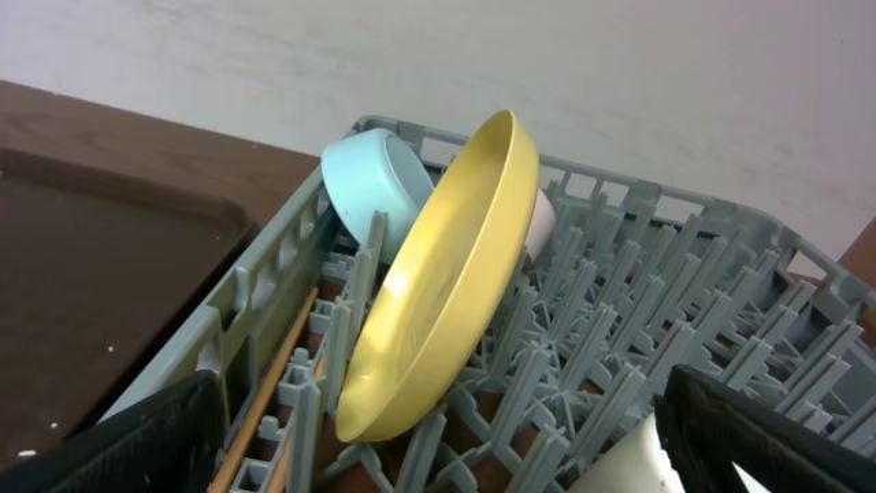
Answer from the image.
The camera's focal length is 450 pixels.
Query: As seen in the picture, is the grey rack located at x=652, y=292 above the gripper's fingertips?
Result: Yes.
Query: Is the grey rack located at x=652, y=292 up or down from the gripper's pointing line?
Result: For pointing at the grey rack located at x=652, y=292, the required vertical shift in the gripper's own frame is down.
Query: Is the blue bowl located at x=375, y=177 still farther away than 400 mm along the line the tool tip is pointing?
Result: no
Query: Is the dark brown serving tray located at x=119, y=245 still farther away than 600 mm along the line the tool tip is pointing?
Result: no
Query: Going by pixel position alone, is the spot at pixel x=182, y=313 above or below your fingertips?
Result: The spot at pixel x=182, y=313 appears above the fingertips in the picture.
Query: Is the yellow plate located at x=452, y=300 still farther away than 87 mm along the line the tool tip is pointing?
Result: no
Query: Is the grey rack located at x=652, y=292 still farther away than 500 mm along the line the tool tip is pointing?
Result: no
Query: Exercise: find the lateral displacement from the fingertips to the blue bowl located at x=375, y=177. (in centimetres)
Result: 4.4 cm to the left.
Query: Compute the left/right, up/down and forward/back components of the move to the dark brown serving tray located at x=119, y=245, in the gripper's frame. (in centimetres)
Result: The gripper should go 26.2 cm to the left, 8.1 cm down and 25.8 cm forward.
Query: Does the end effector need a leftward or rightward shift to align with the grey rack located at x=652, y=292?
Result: Hmm, right.
